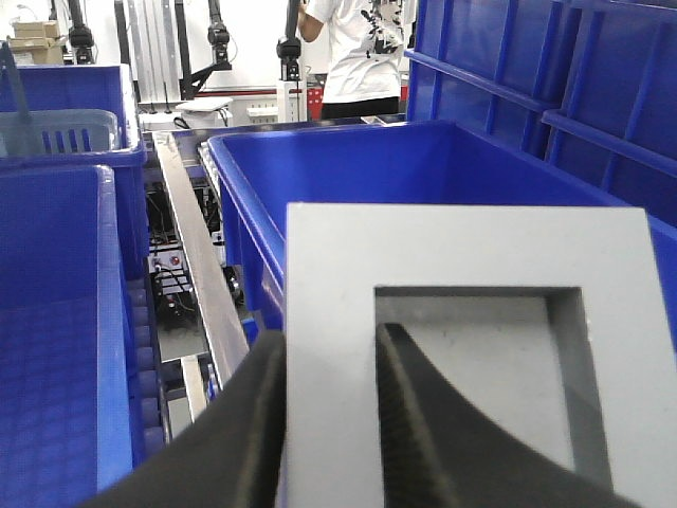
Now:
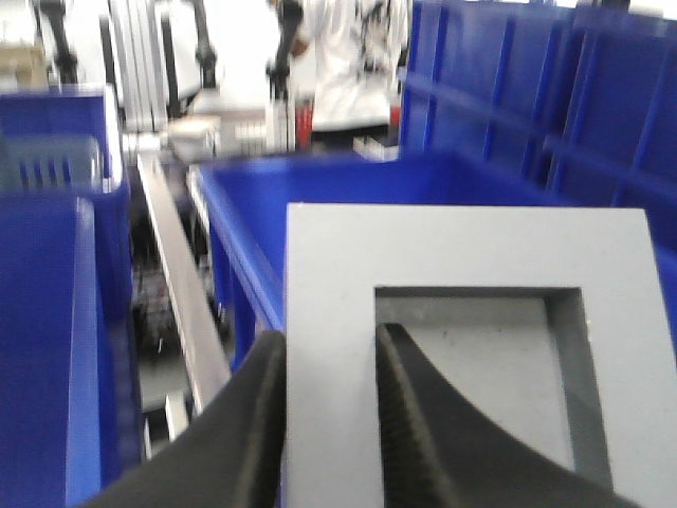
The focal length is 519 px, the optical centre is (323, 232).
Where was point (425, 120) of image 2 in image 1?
[431, 95]
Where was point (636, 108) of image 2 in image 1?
[629, 82]
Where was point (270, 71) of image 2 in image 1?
[280, 50]
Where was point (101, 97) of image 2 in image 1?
[117, 73]
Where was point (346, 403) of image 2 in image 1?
moved
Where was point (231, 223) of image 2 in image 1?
[240, 189]
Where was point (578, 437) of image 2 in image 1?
moved
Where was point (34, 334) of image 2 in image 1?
[59, 288]
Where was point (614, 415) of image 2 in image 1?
moved
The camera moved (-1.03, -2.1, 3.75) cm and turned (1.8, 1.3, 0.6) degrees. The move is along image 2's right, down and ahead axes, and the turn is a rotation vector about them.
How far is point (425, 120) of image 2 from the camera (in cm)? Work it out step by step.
In image 1: (431, 95)
Lens distortion: small
Corrected for the turn = (431, 95) rotated by (-1.8, -1.3, -0.6) degrees = (417, 112)
Shift in x = 417 - 425 = -8 px, too small to triangulate
Depth ≈ 107.3 cm
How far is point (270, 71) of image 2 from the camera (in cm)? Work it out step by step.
In image 1: (280, 50)
Lens distortion: small
Corrected for the turn = (280, 50) rotated by (-1.8, -1.3, -0.6) degrees = (267, 68)
Shift in x = 267 - 270 = -3 px, too small to triangulate
Depth ≈ 206.6 cm
